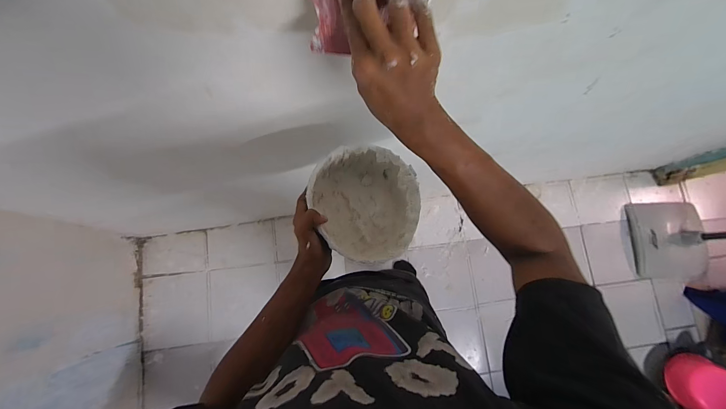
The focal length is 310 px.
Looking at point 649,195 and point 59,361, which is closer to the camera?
point 59,361

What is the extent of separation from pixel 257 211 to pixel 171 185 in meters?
0.477

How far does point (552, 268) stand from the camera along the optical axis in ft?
1.095

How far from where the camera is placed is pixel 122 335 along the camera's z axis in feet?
3.492

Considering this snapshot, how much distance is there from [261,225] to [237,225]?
95mm

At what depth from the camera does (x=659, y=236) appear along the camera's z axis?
135.4 cm

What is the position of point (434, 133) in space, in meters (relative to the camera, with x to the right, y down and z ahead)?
(0.074, -0.073, 0.318)

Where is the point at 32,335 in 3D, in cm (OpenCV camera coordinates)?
(-79.9, 31.6, 74.7)

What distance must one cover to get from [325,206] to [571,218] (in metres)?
1.348

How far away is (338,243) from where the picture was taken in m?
0.533

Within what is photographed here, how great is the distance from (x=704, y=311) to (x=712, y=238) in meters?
0.428

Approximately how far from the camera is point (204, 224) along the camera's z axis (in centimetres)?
120.4

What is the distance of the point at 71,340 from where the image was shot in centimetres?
87.0

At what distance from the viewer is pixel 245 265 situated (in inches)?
52.35

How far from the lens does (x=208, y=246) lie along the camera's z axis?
1256 millimetres

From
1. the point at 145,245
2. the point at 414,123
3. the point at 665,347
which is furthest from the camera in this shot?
the point at 665,347

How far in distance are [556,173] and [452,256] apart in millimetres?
651

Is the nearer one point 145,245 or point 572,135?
point 145,245

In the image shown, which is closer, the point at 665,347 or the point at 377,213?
the point at 377,213

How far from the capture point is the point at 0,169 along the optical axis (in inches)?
23.91

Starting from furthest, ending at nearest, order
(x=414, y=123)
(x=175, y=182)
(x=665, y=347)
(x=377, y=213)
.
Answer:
(x=665, y=347) > (x=175, y=182) > (x=377, y=213) > (x=414, y=123)

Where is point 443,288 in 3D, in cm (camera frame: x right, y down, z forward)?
(35.1, 36.6, 135.3)

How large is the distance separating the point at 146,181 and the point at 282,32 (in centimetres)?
63.7
